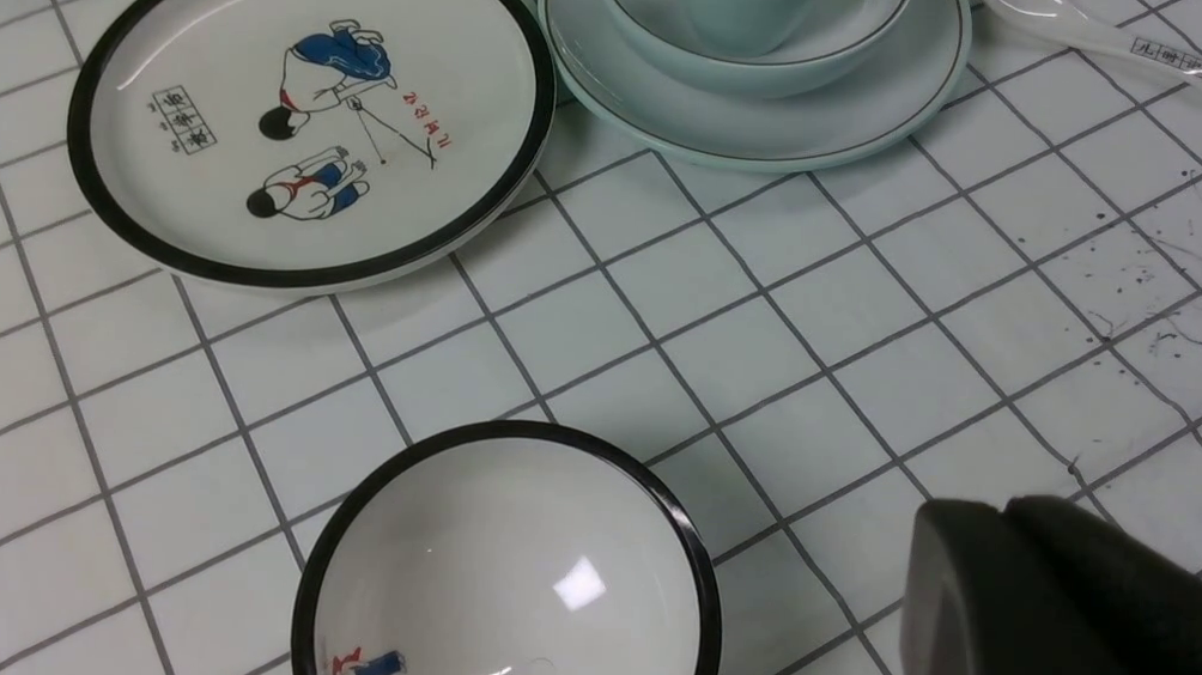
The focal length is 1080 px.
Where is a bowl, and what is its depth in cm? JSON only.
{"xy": [507, 594], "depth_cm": 33.4}
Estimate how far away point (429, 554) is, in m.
0.33
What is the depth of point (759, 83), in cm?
42.3
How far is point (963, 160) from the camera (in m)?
0.45
